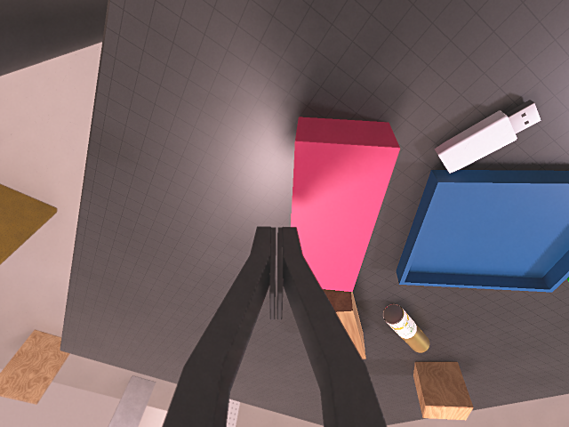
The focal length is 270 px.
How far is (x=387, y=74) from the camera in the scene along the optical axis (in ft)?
0.457

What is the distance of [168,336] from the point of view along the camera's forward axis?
384 millimetres

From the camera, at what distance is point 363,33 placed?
129 millimetres

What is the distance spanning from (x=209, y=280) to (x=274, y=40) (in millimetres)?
223

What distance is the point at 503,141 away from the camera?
5.82 inches

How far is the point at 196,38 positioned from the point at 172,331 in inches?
14.03

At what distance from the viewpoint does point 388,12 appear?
0.123 metres

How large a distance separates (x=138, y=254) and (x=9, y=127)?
1.127 m

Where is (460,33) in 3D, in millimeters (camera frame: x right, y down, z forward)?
(80, -82, 125)

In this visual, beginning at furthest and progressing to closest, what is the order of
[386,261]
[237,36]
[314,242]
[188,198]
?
[386,261] > [188,198] > [314,242] > [237,36]

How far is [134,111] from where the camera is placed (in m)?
0.166

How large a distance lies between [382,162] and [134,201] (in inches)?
7.30

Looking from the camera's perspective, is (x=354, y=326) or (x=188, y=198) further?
(x=354, y=326)

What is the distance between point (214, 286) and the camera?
28.6cm

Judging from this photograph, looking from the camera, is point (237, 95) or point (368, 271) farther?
point (368, 271)

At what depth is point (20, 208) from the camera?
3.689 ft

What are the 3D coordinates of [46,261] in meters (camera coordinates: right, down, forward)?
(-1.305, 0.266, 1.508)
